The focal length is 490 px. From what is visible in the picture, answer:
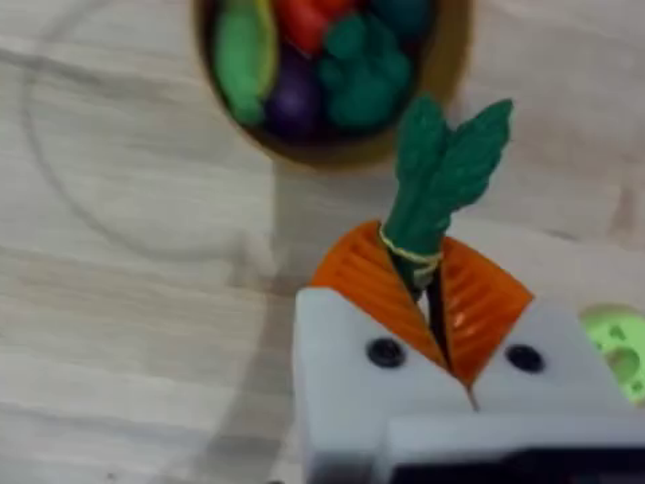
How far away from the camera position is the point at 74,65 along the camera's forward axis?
1.086ft

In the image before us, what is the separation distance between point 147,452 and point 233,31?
0.33 metres

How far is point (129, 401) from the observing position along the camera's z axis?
383 millimetres

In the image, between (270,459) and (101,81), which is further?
(270,459)

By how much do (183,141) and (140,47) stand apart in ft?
0.23

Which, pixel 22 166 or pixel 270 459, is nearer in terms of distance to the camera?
pixel 22 166

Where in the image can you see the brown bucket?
(453, 55)

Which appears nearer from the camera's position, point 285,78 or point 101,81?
point 285,78

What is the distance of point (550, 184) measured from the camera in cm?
38.7

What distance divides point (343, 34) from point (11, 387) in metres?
0.36

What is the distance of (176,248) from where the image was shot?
1.196ft

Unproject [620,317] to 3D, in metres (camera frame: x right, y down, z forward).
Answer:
(0.237, 0.061, 0.413)

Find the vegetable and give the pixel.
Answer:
[442, 162]

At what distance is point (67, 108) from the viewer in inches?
13.21

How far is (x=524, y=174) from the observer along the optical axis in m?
0.38

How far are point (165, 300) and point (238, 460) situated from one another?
5.94 inches

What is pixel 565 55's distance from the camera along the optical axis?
1.208 feet

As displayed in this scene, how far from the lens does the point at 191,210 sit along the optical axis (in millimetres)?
361

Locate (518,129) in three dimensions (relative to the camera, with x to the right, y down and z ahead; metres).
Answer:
(0.143, -0.083, 0.376)
